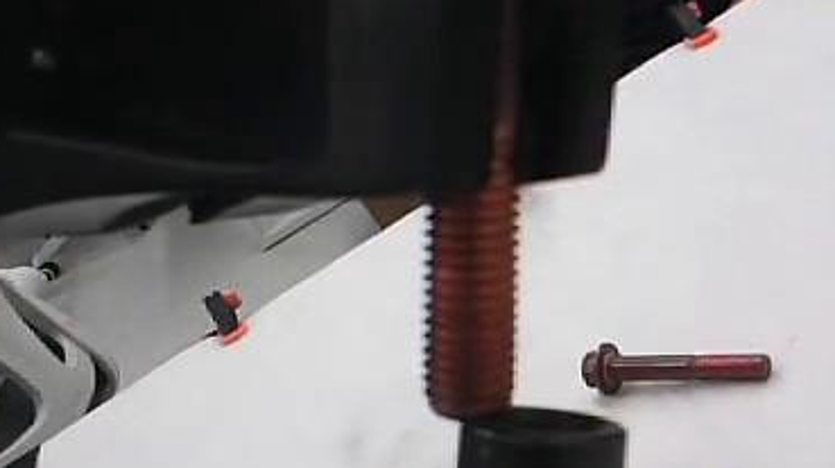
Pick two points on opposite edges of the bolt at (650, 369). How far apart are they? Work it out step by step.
True span ≈ 7.1 cm
Endpoints: (582, 369), (772, 369)
Apparent span = 772 - 582 = 190 px
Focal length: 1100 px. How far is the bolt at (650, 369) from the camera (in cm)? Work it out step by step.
Depth = focal length · true span / apparent span = 1100 · 7.1 / 190 = 41.1 cm
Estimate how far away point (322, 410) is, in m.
0.52
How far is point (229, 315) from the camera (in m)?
0.64
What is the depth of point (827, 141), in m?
0.48
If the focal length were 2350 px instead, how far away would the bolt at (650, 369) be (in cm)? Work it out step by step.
Depth = focal length · true span / apparent span = 2350 · 7.1 / 190 = 87.8 cm
